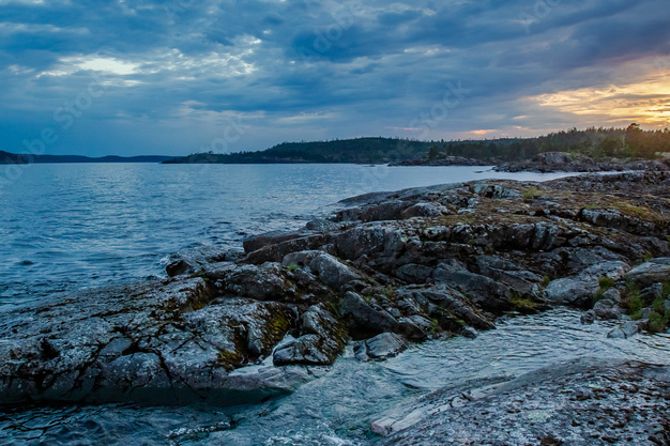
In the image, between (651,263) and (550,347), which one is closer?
(550,347)

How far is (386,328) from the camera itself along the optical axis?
43.2 feet

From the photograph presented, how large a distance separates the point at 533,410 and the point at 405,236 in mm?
11325

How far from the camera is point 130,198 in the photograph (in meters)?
67.5

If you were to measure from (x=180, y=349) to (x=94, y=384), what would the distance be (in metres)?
1.94

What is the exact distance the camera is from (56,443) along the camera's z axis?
8441mm

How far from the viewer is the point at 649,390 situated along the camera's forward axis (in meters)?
7.23

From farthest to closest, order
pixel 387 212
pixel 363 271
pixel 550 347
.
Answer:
pixel 387 212 > pixel 363 271 > pixel 550 347

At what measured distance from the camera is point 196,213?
162ft

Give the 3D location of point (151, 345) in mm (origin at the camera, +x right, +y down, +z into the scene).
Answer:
(-4466, 2928, 10938)

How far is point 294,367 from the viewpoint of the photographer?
36.1ft

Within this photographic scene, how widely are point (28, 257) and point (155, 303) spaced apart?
755 inches

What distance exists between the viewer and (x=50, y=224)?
40.1m

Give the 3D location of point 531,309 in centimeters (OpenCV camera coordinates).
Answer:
(577, 251, 1483)

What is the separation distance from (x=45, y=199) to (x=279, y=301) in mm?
66709

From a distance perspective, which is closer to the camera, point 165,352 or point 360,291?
point 165,352

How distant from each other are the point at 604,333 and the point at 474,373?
13.6 feet

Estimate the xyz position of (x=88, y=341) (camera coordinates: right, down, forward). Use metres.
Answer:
(-6.05, 2.87, 10.89)

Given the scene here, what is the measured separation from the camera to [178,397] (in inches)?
392

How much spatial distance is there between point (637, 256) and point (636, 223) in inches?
120

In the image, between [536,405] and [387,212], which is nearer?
[536,405]

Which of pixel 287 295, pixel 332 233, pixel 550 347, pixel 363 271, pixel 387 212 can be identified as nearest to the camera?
pixel 550 347

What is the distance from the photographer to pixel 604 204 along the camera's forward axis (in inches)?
873
